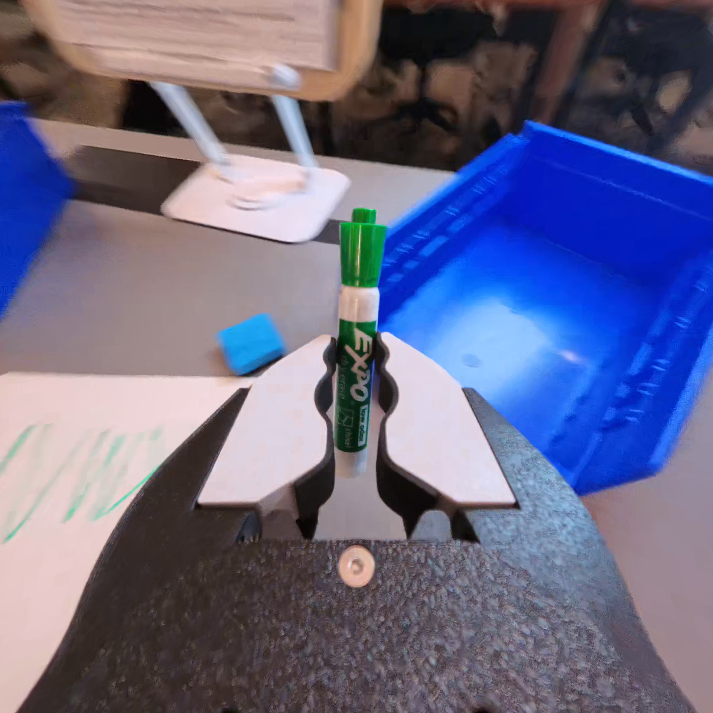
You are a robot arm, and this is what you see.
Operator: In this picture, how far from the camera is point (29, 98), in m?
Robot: 2.36 m
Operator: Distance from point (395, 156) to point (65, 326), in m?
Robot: 1.90 m
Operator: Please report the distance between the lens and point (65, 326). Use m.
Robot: 0.33 m
